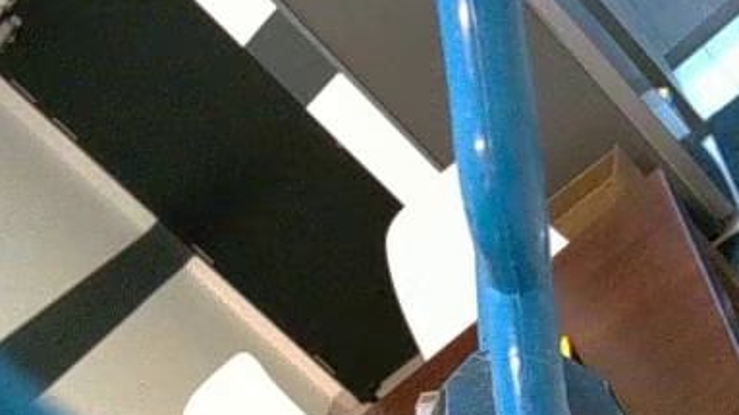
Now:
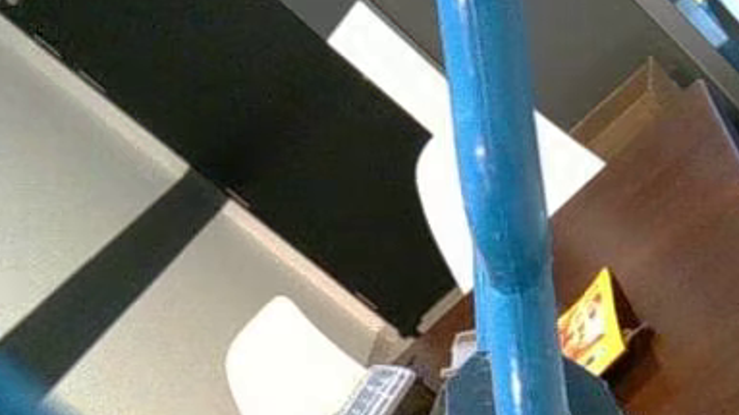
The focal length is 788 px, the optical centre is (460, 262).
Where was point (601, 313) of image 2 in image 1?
hidden
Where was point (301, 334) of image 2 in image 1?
[262, 392]
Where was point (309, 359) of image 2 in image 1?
out of view
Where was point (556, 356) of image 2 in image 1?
on the gripper
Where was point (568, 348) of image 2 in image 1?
hidden
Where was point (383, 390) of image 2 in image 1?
out of view
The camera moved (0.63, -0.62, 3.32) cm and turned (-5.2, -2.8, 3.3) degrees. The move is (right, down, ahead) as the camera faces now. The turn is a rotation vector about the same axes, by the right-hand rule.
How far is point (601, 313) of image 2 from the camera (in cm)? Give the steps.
In image 1: hidden, so can't triangulate
Depth ≈ 43.4 cm
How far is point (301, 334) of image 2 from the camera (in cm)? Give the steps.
In image 1: (262, 392)
Lens distortion: small
Without the rotation = (262, 392) rotated by (5.2, 2.8, -3.3) degrees = (310, 328)
Parallax in x = 310 - 301 = 9 px, too small to triangulate
Depth ≈ 121.1 cm
